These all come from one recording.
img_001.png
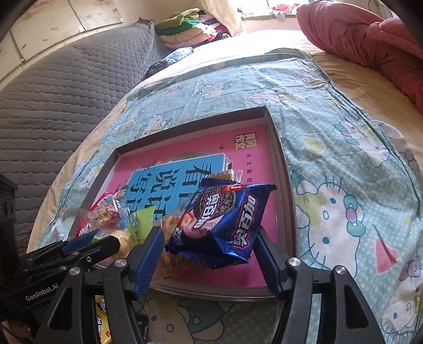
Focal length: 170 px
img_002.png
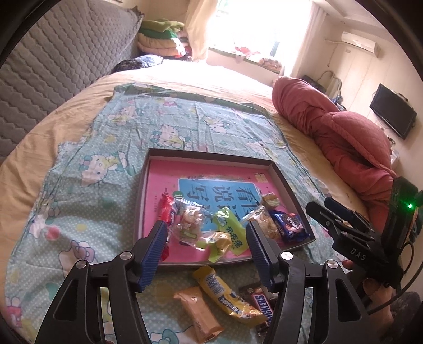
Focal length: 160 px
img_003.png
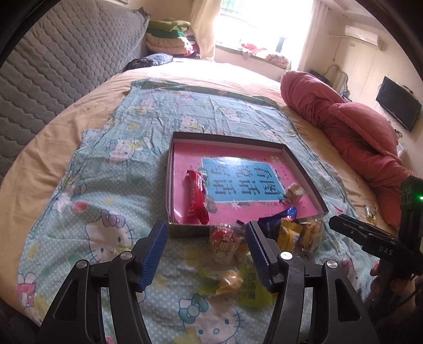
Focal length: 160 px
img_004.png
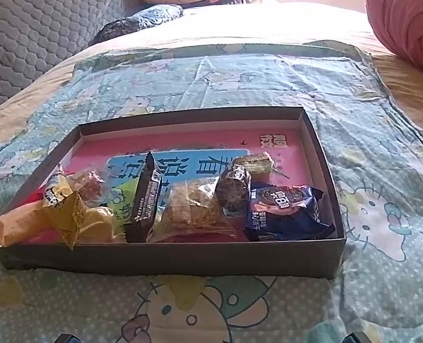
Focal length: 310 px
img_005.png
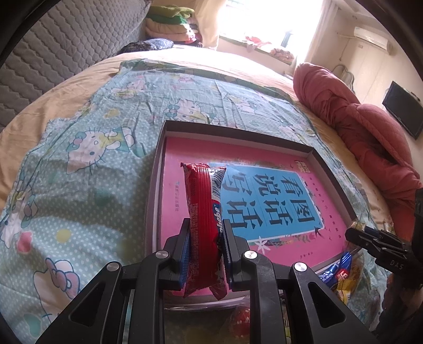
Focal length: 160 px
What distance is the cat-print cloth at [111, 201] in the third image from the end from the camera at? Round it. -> 23 cm
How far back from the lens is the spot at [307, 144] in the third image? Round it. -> 53 cm
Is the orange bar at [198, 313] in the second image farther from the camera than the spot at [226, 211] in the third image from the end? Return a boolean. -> false
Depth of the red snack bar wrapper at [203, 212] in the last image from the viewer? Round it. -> 10 cm
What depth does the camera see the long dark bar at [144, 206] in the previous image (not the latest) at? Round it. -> 23 cm
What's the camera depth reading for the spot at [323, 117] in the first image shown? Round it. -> 21 cm
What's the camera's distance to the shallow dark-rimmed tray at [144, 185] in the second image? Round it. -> 27 cm
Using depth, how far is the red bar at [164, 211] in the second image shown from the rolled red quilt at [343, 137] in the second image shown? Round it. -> 78 cm
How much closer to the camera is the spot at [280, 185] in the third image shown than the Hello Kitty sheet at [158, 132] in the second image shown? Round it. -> 7 cm
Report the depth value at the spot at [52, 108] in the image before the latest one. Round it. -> 57 cm
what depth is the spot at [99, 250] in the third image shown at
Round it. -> 17 cm
